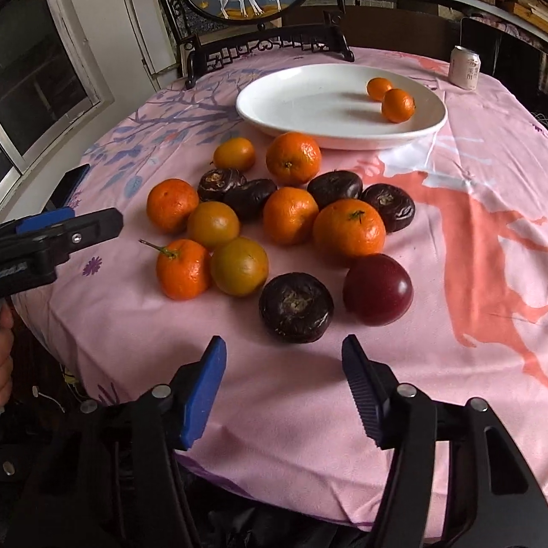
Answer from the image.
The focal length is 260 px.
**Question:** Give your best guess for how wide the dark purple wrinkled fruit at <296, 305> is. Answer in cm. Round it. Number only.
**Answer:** 4

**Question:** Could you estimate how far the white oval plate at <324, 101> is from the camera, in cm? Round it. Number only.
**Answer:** 28

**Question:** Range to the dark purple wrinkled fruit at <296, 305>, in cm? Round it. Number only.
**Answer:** 14

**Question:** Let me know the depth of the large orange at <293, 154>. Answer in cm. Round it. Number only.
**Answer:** 19

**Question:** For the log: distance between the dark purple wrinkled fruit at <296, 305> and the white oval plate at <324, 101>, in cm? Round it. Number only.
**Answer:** 29

